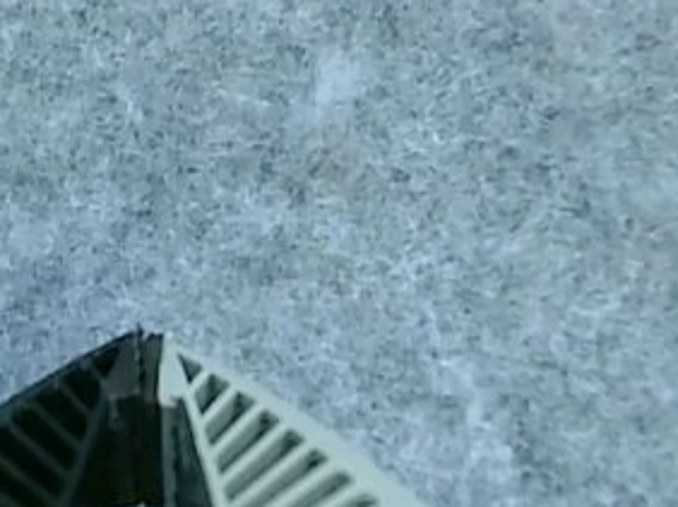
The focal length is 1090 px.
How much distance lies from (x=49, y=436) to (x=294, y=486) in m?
0.026

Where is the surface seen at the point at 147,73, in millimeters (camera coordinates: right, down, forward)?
(-23, -22, 128)

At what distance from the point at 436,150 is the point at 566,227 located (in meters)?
0.017

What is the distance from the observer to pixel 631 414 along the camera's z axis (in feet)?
0.435

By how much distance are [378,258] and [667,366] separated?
3.5 centimetres

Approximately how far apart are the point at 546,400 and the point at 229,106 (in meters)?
0.050

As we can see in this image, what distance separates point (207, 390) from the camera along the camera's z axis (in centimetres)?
11.4

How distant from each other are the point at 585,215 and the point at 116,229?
0.180 ft

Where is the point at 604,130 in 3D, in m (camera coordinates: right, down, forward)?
(0.031, -0.015, 0.133)

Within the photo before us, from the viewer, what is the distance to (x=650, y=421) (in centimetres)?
13.3

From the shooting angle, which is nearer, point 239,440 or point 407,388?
point 239,440

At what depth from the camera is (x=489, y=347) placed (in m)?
0.131

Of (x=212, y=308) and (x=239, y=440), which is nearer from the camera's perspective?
(x=239, y=440)

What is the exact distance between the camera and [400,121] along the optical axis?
131 millimetres

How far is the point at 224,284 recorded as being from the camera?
5.05 inches

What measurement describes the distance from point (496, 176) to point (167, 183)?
0.039m

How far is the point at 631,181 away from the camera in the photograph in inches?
5.25

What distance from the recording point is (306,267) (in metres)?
0.129

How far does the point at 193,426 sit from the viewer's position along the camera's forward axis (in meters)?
0.108

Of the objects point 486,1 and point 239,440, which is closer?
point 239,440

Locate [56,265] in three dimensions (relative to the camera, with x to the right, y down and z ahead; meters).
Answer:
(-0.033, 0.002, 0.126)
